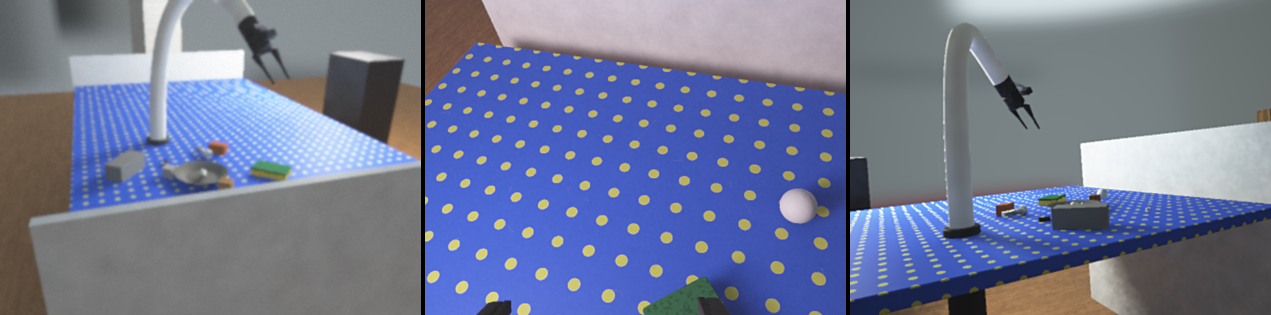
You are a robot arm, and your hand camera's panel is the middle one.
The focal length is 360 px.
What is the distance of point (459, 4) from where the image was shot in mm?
2164

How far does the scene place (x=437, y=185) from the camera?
51.6cm

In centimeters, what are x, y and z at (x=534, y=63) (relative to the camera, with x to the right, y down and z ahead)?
(-18.2, -17.0, 66.2)

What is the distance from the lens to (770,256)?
1.331ft

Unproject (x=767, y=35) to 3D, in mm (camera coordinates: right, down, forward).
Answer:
(212, -196, 590)

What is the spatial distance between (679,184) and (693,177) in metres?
0.022

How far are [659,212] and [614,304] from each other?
0.121 m

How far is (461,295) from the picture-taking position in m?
0.415

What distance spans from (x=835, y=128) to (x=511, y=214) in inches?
17.87

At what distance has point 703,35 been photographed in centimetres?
62.9

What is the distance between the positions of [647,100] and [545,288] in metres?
0.313

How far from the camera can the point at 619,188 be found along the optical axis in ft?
1.579

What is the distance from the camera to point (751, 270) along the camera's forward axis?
0.398 metres

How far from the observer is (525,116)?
0.582 meters

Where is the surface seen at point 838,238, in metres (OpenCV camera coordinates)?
(0.230, 0.091, 0.410)

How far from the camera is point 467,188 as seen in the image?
50.6 cm

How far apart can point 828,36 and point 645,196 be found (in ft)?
1.240
